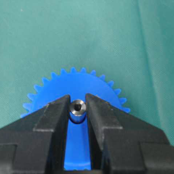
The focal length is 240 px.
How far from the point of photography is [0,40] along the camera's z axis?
0.23m

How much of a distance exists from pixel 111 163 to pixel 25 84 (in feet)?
0.51

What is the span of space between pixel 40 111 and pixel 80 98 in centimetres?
6.8

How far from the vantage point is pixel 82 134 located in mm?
172

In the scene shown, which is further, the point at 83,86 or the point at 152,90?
the point at 152,90

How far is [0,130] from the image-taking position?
8.8 cm

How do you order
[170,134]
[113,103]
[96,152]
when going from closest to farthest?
[96,152], [113,103], [170,134]

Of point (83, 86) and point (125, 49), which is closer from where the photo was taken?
point (83, 86)

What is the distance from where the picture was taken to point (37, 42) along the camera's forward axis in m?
0.23

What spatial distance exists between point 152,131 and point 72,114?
0.07 m

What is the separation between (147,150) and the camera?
0.08 m

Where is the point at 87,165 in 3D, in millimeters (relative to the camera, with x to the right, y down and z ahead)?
(1, 56, 167)

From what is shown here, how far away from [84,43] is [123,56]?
0.04m

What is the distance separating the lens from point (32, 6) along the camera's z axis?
0.807ft

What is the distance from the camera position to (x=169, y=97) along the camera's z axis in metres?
0.23

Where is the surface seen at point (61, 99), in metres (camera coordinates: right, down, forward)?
(-0.015, 0.007, 0.140)

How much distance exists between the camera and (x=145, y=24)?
0.25m

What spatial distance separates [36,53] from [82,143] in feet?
0.35

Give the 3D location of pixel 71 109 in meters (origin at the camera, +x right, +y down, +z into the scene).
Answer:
(-0.010, 0.014, 0.145)

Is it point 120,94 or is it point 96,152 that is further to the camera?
point 120,94

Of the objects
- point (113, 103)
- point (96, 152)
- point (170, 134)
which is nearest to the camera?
point (96, 152)

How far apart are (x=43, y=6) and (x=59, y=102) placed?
150 mm

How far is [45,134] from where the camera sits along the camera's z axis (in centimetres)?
8.7
